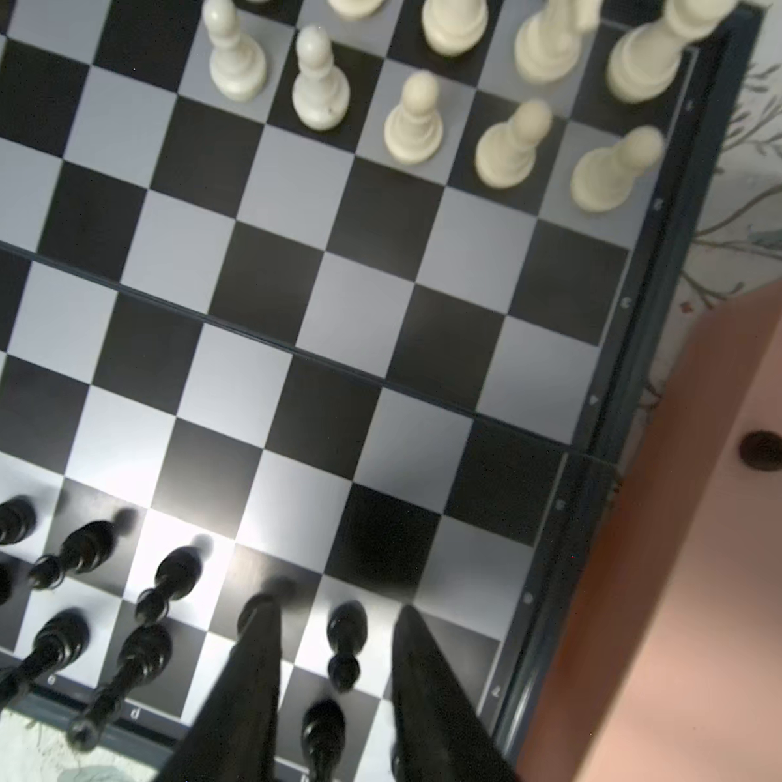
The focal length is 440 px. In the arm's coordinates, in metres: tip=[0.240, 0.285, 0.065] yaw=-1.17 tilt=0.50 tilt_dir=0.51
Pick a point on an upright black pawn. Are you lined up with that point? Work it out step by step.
Upright black pawn: pixel (343, 650)
Where the gripper would land: (340, 568)
Error right in the picture ≈ 0.002 m
Error up in the picture ≈ -0.016 m
Picture right, in the arm's axes = (cos(yaw), sin(yaw)) = (cos(-1.17), sin(-1.17)) = (0.390, -0.921)
Picture up, in the arm's axes = (-sin(yaw), cos(yaw)) = (0.921, 0.390)
Move = error right × picture right + error up × picture up = 0.002 × (0.390, -0.921) + (-0.016) × (0.921, 0.390) = (-0.014, -0.008) m
Target = tip + move = (0.240, 0.285) + (-0.014, -0.008) = (0.226, 0.277) m
Distance to move = √((-0.014)² + (-0.008)²) = 0.016 m
Lined up (within 0.02 m)? 0.016 < 0.02, so yes
